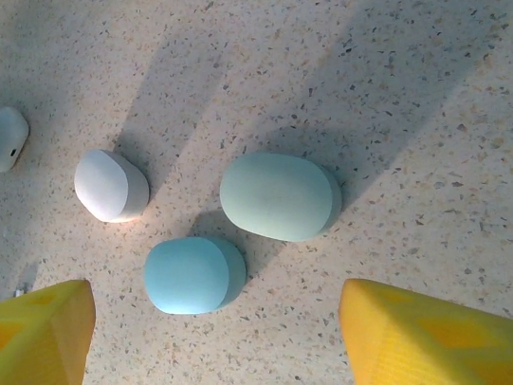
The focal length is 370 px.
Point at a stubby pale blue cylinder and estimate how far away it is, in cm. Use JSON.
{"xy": [195, 273], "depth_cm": 19.4}
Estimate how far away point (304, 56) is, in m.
0.205
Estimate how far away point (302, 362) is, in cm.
18.3
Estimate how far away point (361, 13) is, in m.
0.190
